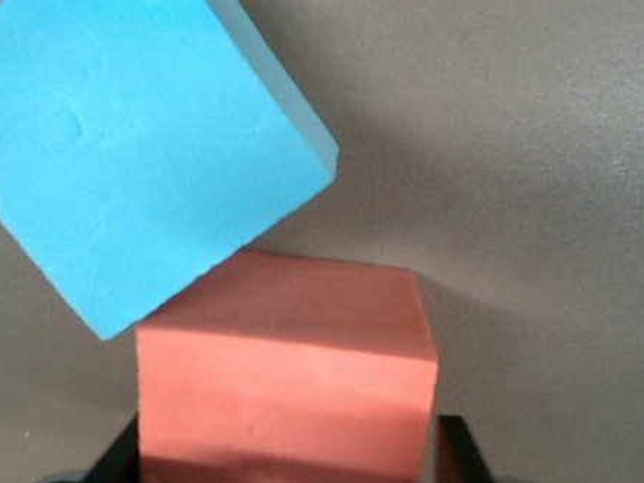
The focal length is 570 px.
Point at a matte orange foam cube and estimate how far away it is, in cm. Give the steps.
Pixel: (288, 370)
Edge pixels: (139, 399), (424, 431)
Apparent size = √((424 - 139)² + (431 - 399)²) = 287 px
Physical size ≈ 6.0 cm
Distance from the camera = focal length × physical size / apparent size = 570 × 6.0 / 287 = 11.9 cm
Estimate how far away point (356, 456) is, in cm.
12.0
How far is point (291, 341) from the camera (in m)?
0.12
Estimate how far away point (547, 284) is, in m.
0.17
